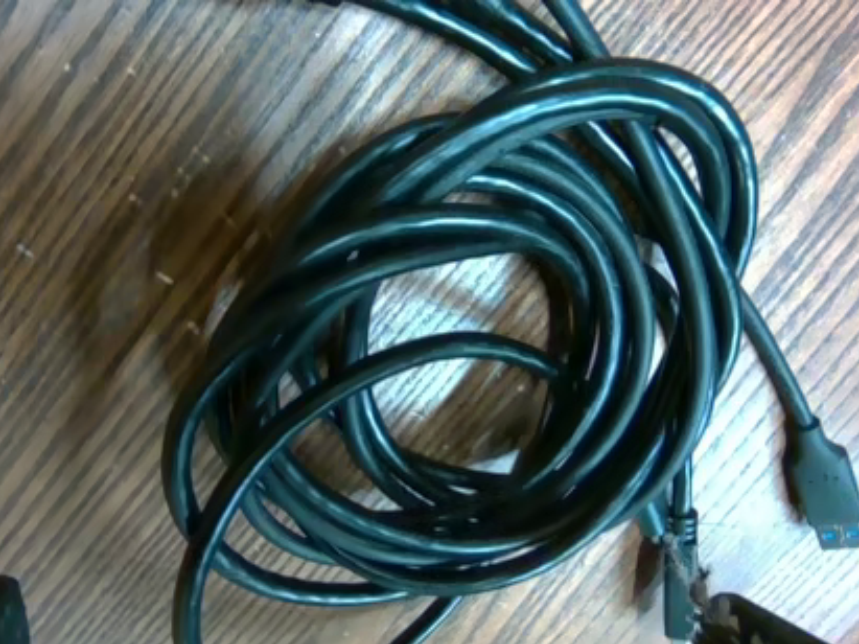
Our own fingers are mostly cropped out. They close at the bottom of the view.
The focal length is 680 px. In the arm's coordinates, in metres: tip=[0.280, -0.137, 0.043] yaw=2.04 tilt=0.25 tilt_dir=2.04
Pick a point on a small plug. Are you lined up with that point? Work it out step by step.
Small plug: at (834, 502)
Where the gripper would land: (327, 490)
Gap right in the picture ≈ 0.146 m
Gap up in the picture ≈ -0.040 m
Picture right, in the arm's axes = (cos(yaw), sin(yaw)) = (cos(2.04), sin(2.04)) = (-0.452, 0.892)
Picture up, in the arm's axes = (-sin(yaw), cos(yaw)) = (-0.892, -0.452)
Move = gap right * picture right + gap up * picture up = 0.146 * (-0.452, 0.892) + (-0.040) * (-0.892, -0.452) = (-0.030, 0.148) m
Target = tip + move = (0.280, -0.137) + (-0.030, 0.148) = (0.250, 0.011) m
Distance to move = sqrt((-0.030)^2 + 0.148^2) = 0.151 m
Lined up (within 0.02 m)? 0.151 >= 0.02, so no
